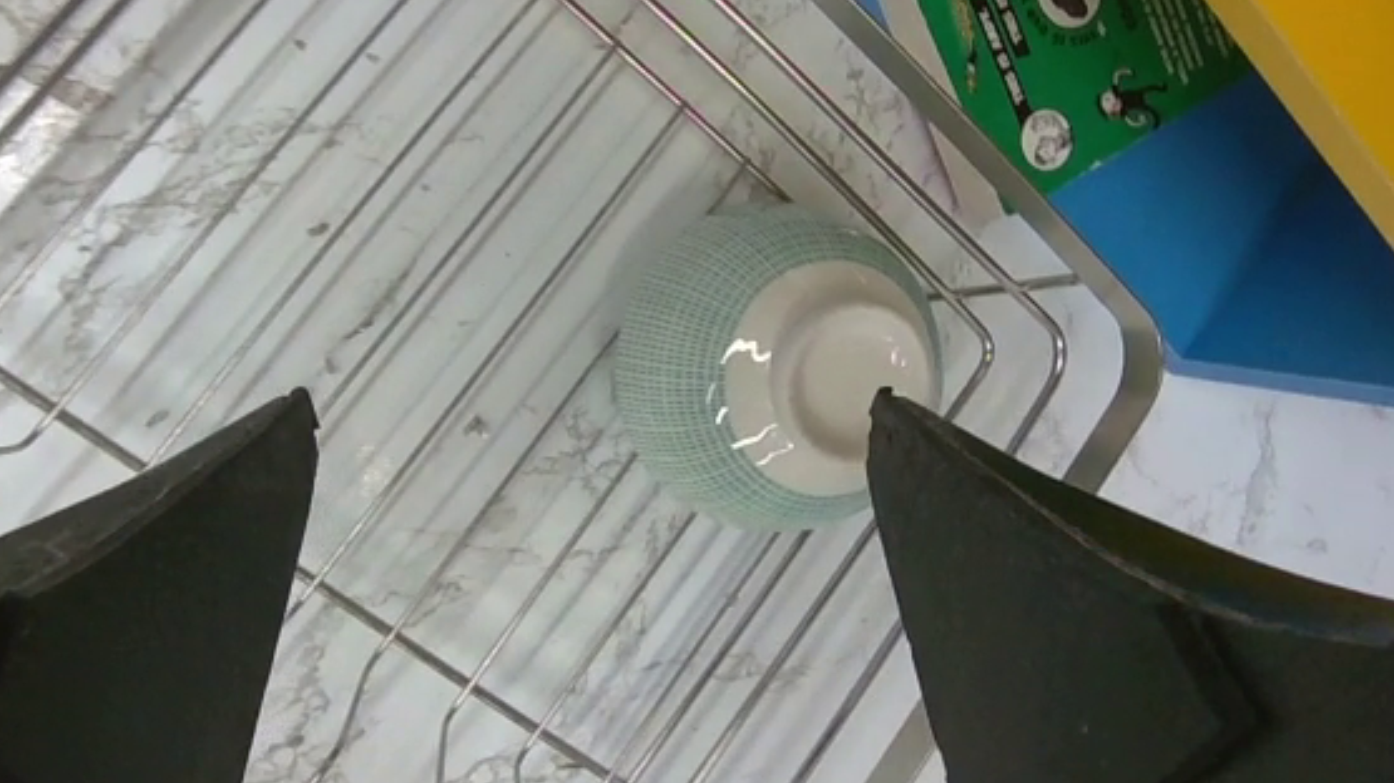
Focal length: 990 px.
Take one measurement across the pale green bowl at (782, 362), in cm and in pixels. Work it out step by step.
Actual span ≈ 9.9 cm
Opposite edges: (683, 498), (857, 234)
Span in pixels = √((857 - 683)² + (498 - 234)²) = 316 px
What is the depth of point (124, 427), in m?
0.305
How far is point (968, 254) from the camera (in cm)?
39.0
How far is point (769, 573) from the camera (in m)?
0.372
